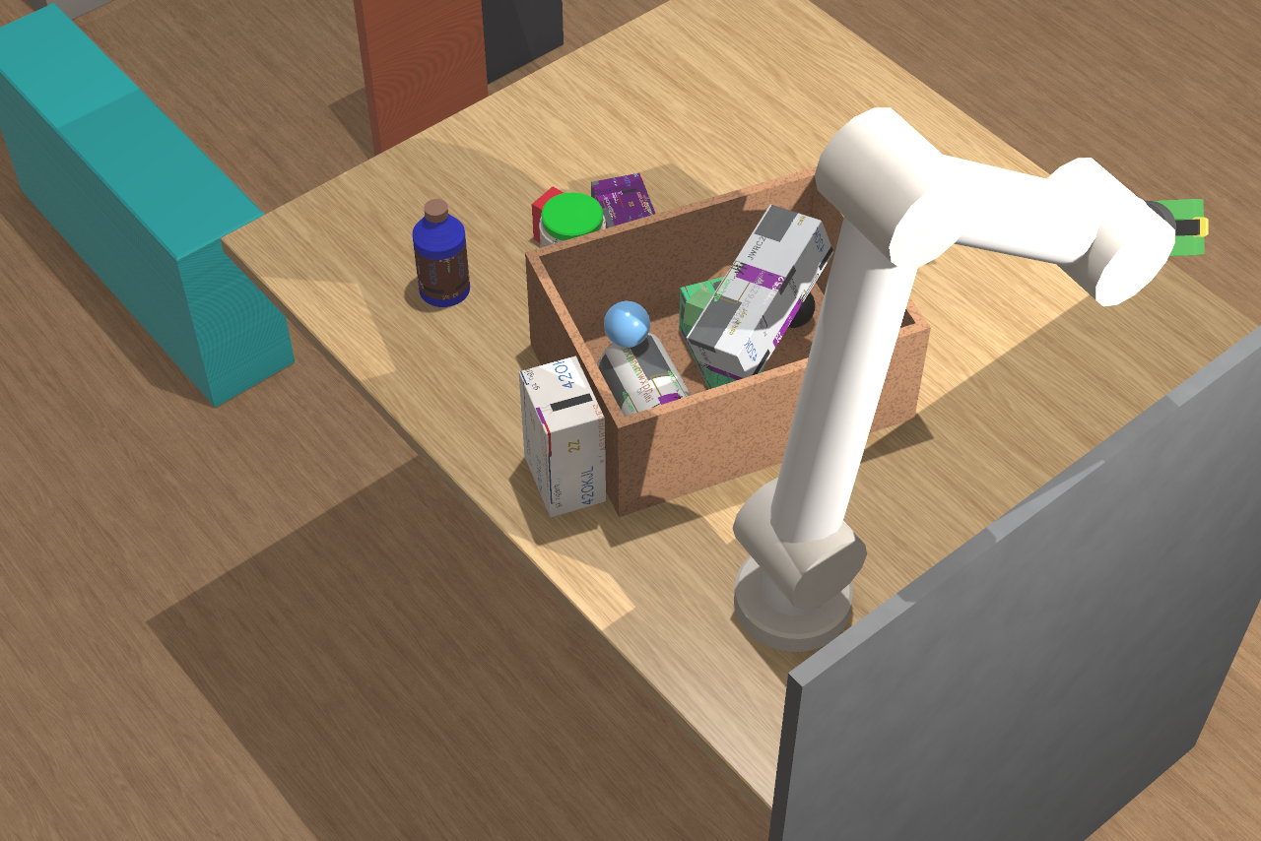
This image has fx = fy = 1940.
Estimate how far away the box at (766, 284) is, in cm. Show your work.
Real size ~ 21.7 cm
Opposite edges: (713, 370), (808, 217)
Size in the image = sqrt((808 - 713)**2 + (370 - 217)**2) = 180 px
Distance from the camera = focal length * real size / size in the image = 1940 * 21.7 / 180 = 233.9 cm
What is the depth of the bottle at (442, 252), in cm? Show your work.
Real size ~ 6.5 cm
Opposite edges: (415, 255), (466, 250)
Size in the image = sqrt((466 - 415)**2 + (255 - 250)**2) = 51 px
Distance from the camera = focal length * real size / size in the image = 1940 * 6.5 / 51 = 247.3 cm
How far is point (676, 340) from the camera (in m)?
2.501
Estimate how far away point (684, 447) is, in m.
2.272
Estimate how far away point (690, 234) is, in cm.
244.5
